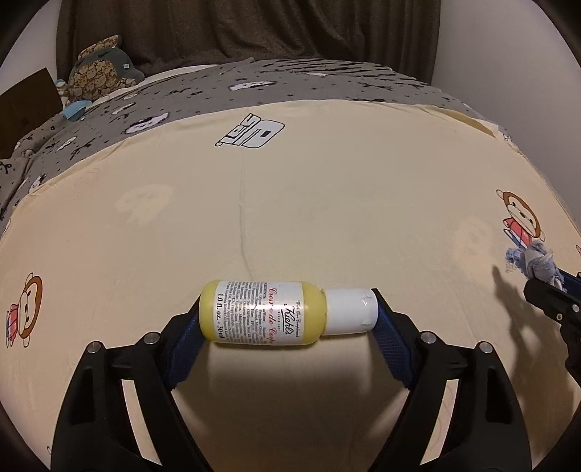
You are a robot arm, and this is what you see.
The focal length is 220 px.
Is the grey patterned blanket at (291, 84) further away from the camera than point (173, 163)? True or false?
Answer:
True.
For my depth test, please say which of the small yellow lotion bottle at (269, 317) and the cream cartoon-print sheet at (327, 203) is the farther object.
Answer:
The cream cartoon-print sheet.
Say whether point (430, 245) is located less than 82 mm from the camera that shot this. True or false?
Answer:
False.
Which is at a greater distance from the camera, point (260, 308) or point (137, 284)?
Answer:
Point (137, 284).
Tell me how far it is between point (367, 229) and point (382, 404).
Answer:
112 mm.
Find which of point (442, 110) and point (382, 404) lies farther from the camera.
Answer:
Point (442, 110).
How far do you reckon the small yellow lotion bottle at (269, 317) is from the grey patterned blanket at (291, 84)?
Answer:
452 mm.
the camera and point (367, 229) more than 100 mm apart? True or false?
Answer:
True.
